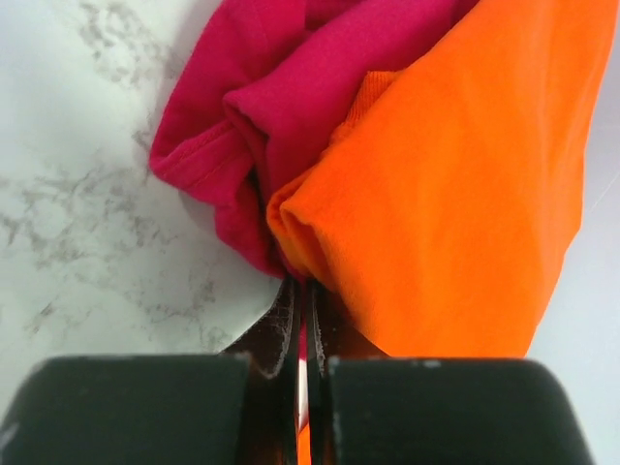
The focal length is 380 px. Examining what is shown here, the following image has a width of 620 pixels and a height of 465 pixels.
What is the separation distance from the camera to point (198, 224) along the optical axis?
0.394 feet

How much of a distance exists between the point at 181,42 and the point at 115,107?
0.026 metres

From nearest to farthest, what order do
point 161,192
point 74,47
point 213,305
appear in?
point 74,47
point 161,192
point 213,305

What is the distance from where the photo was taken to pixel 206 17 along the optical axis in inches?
4.22

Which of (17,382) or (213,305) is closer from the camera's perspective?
(17,382)

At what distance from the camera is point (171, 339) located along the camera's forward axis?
123 millimetres

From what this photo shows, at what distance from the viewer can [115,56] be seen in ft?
0.307

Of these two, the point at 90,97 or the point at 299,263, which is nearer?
the point at 90,97

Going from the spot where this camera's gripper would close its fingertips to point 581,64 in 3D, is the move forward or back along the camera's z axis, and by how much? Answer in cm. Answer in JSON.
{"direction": "forward", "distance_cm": 2.3}

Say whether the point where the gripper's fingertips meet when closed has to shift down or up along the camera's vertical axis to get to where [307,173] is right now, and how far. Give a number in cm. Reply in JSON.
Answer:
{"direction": "up", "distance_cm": 3.7}

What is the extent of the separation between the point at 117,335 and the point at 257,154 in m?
0.067

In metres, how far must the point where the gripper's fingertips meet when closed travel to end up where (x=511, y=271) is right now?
0.085

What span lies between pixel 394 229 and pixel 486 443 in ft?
0.266

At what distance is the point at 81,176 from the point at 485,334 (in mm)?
159

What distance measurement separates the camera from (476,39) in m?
0.117

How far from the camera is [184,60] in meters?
0.106

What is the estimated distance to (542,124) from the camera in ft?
0.503

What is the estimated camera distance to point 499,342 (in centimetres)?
16.8

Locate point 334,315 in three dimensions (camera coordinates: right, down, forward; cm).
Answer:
(0.7, 2.2, 10.3)

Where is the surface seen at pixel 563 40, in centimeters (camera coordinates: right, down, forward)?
(11.2, -8.5, 16.5)

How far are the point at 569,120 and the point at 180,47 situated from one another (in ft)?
0.571

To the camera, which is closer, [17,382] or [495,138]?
[17,382]

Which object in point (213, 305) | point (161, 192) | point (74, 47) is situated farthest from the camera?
point (213, 305)

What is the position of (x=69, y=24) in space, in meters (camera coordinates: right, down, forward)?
(-0.055, -0.048, 0.086)

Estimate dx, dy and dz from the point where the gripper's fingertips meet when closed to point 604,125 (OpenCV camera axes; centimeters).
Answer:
(22.3, -10.1, 13.1)

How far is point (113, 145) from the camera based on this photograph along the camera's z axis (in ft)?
0.321

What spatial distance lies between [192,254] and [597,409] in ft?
1.668
